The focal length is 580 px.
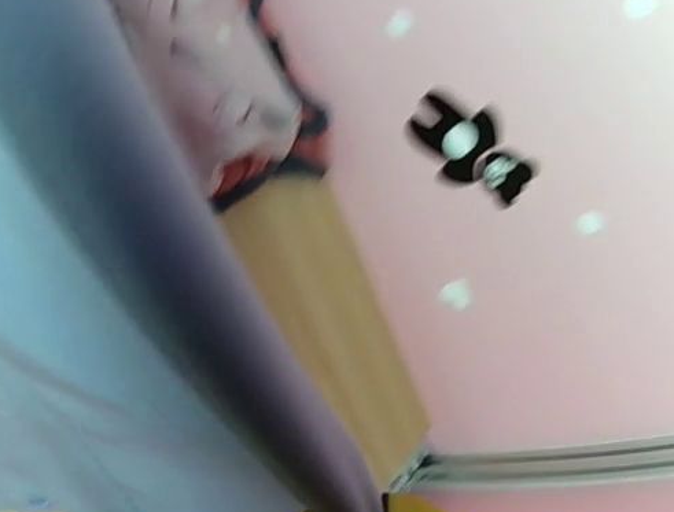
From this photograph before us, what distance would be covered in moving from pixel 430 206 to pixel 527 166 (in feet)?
0.40

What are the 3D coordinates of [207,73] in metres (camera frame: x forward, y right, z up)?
(0.504, -0.120, 0.166)

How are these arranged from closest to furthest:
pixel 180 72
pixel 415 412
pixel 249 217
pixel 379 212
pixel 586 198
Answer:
pixel 180 72
pixel 586 198
pixel 249 217
pixel 379 212
pixel 415 412

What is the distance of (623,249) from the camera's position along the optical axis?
531 millimetres

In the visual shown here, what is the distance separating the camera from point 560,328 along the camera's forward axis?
603 mm

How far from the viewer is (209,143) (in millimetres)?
493

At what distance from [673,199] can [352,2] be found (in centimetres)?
39.3

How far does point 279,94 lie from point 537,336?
1.263 ft

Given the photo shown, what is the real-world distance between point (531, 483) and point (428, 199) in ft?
1.23

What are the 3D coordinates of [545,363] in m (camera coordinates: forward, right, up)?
(0.628, 0.238, -0.124)

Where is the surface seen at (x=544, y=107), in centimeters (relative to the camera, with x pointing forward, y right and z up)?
(52.4, 20.1, 14.3)

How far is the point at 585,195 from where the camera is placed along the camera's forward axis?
0.53 m

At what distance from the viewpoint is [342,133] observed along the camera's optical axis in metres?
0.66

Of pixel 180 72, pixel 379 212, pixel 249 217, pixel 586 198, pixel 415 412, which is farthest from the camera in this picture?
pixel 415 412

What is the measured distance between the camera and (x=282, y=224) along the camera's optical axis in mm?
619

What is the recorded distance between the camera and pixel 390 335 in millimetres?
723

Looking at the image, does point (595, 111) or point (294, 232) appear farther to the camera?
point (294, 232)

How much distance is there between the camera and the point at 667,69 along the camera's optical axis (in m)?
0.44

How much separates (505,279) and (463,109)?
0.624ft

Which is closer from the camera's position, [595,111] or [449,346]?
[595,111]

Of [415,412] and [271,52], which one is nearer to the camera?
[271,52]

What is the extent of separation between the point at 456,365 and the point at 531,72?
363mm

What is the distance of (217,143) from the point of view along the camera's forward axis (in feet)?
1.62
